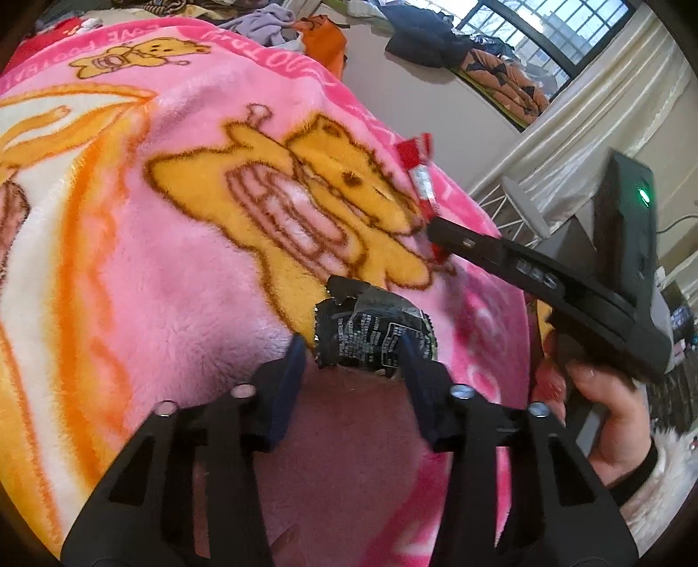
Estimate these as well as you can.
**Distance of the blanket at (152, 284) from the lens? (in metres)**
Depth: 0.083 metres.

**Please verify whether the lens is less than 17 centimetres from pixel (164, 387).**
yes

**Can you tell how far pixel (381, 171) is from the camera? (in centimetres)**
It's 24.7 centimetres away.

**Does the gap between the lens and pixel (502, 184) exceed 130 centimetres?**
no

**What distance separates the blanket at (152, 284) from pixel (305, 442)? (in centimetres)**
8.4 centimetres

